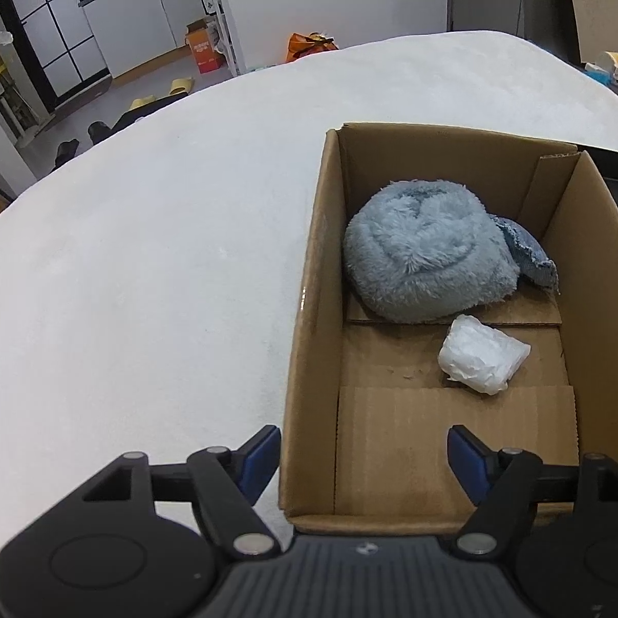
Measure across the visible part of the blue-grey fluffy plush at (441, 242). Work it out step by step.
Real span ≈ 7.7 cm
Edge pixels: (346, 270), (497, 226)
Apparent span = √((497 - 346)² + (270 - 226)²) = 157 px
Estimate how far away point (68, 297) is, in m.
0.27
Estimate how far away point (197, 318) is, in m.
0.24
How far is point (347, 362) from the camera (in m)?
0.20
